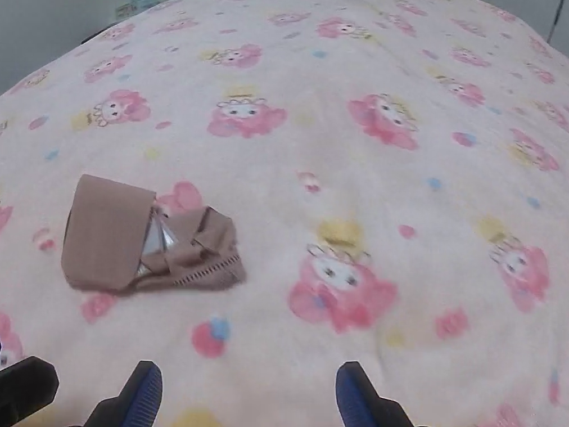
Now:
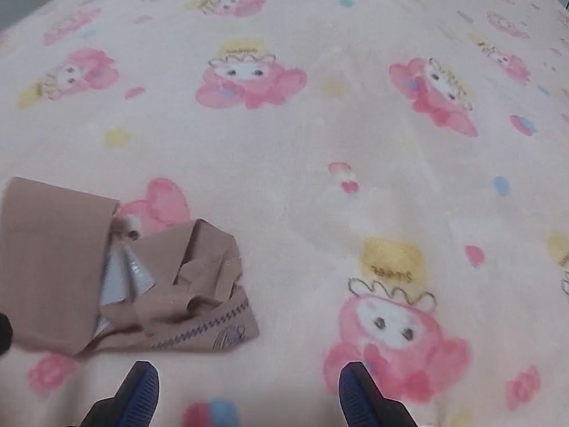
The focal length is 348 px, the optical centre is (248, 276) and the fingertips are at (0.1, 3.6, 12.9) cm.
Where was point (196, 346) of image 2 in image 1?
[204, 284]
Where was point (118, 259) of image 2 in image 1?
[156, 226]
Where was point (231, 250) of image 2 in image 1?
[229, 226]
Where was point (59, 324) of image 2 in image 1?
[111, 271]
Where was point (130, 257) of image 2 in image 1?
[163, 226]
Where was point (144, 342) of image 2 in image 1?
[170, 280]
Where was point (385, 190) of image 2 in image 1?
[339, 189]
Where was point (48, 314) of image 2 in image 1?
[103, 265]
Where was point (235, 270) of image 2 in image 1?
[231, 237]
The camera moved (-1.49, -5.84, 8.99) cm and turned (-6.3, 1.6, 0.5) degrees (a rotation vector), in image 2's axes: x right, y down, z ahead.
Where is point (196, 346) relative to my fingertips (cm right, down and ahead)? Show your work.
Match in image 1: (204, 284)
Lens distortion: small
Corrected for the turn = (204, 284) rotated by (6.3, -1.6, -0.5) degrees = (194, 246)
Parallax in y = 246 - 346 = -100 px
Pixels from centre = 246 - 276 = -30 px
Depth = (focal length * move down - pixels from centre * move ahead) / parallax = (348 * (-5.84) - (-30) * 8.99) / (-100) = (-2032.32 - (-269.7)) / (-100) = -1762.62 / (-100) = 17.6 cm
Right of the camera = (x - centre x) * depth / focal length = (196 - 248) * 17.6 / 348 = -2.6 cm
Down from the camera = (y - centre y) * depth / focal length = (346 - 276) * 17.6 / 348 = 3.5 cm
Offset = (right, down, depth) - fingertips = (-2.6, 3.5, 17.6) - (0.1, 3.6, 12.9) = (-2.7, -0.1, 4.7) cm
Between the fingers? no
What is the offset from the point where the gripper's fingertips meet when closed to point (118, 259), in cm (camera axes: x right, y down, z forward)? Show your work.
Match in image 1: (156, 226)
Lens distortion: small
Corrected for the turn = (156, 226) rotated by (6.3, -1.6, -0.5) degrees = (143, 186)
Parallax in y = 186 - 259 = -73 px
Pixels from centre = 186 - 276 = -90 px
Depth = (focal length * move down - pixels from centre * move ahead) / parallax = (348 * (-5.84) - (-90) * 8.99) / (-73) = (-2032.32 - (-809.1)) / (-73) = -1223.22 / (-73) = 16.8 cm
Right of the camera ≈ -6.6 cm
Down from the camera ≈ -0.9 cm
Offset = (right, down, depth) - fingertips = (-6.6, -0.9, 16.8) - (0.1, 3.6, 12.9) = (-6.7, -4.5, 3.9) cm
Between the fingers? no
